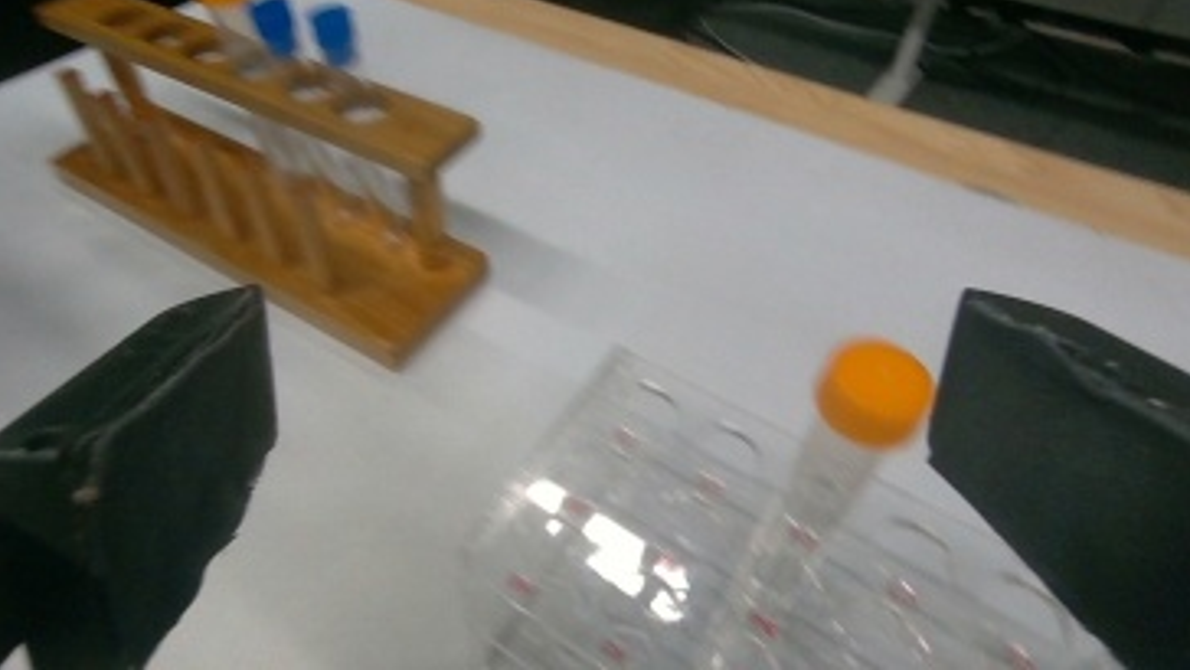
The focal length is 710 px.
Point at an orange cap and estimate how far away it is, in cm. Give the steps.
Location: (877, 384)
Edges: (851, 439), (896, 348)
Apparent size = √((896 − 851)² + (439 − 348)²) = 102 px
True size ≈ 2.1 cm
Depth = focal length × true size ÷ apparent size = 710 × 2.1 ÷ 102 = 14.6 cm
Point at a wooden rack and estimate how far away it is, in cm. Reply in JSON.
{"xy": [354, 259], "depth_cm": 32.0}
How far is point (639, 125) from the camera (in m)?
0.42
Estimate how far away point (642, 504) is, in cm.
17.8
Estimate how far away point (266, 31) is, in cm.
26.4
